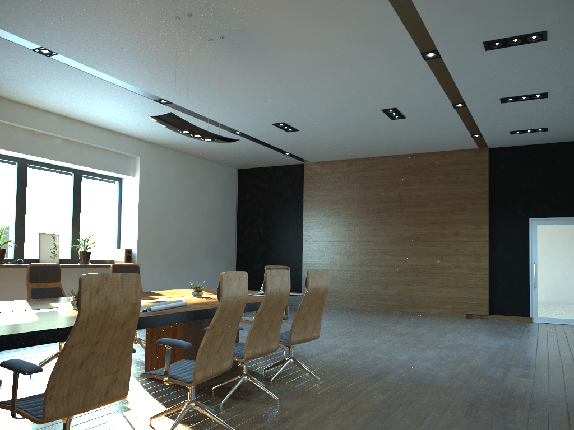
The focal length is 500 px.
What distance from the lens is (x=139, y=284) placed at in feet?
9.05

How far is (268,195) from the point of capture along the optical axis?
13371mm

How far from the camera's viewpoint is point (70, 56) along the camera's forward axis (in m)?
6.25

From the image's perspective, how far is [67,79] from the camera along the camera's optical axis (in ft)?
23.1

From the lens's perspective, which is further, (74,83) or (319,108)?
(319,108)

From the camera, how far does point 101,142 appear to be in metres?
9.67

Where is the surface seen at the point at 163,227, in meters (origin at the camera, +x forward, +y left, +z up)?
(11.21, 2.79, 0.25)

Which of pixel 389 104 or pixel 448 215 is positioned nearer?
pixel 389 104

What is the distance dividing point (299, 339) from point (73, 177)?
6.83 m

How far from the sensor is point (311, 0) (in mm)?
4789

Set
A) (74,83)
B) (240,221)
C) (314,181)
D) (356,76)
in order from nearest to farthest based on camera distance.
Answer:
1. (356,76)
2. (74,83)
3. (314,181)
4. (240,221)

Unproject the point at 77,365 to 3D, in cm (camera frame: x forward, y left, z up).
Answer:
(252, 106, -65)

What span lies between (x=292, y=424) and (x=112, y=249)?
7950 millimetres

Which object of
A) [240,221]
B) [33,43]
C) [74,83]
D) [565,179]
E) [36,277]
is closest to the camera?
[36,277]

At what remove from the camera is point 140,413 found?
3835mm

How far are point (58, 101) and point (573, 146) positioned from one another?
9.73 m

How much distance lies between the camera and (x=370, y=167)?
471 inches

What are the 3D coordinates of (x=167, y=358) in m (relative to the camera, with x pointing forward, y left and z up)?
(3.20, 0.77, -0.77)

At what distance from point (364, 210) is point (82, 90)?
6850 millimetres

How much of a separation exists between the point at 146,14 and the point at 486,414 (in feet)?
16.2

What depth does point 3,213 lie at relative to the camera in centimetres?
846

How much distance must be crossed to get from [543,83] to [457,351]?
390 cm

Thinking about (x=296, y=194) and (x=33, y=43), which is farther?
(x=296, y=194)
